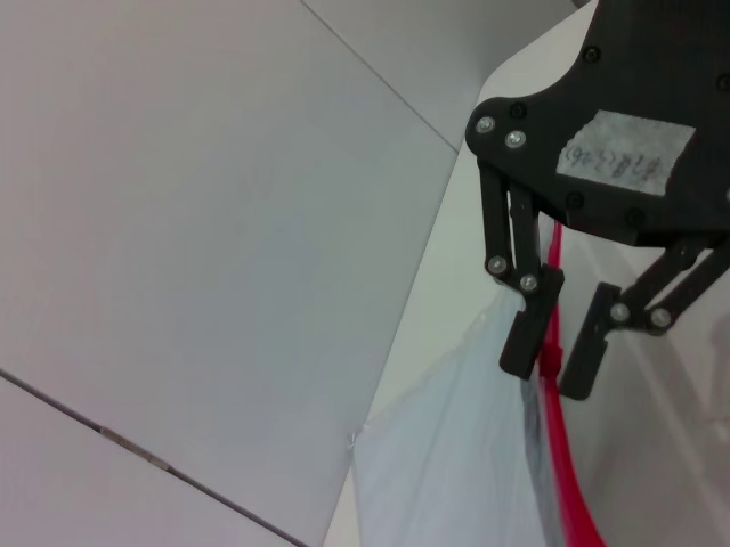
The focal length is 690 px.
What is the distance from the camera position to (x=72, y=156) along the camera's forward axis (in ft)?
1.31

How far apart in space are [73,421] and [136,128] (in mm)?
178

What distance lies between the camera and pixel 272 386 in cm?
44.7

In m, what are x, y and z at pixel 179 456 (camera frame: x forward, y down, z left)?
(0.397, 0.102, 0.101)

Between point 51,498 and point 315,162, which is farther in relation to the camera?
point 315,162

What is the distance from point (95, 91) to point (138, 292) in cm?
12.3

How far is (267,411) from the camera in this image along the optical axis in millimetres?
440

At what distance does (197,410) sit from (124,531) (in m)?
0.07

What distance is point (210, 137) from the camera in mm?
460

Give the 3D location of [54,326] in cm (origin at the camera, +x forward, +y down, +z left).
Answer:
(37.0, 2.6, 16.0)

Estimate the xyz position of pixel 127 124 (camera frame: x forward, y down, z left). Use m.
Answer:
(0.424, -0.092, 0.139)

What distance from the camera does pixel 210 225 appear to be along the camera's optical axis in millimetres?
444

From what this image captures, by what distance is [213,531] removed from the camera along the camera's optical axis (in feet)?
1.31

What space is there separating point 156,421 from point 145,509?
47 mm

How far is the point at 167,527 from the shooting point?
1.261 ft

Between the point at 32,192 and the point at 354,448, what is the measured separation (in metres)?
0.26

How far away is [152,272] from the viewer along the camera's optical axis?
0.41 m

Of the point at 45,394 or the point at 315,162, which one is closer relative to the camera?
the point at 45,394

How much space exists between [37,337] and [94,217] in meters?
0.08

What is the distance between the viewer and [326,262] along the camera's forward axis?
49.8cm
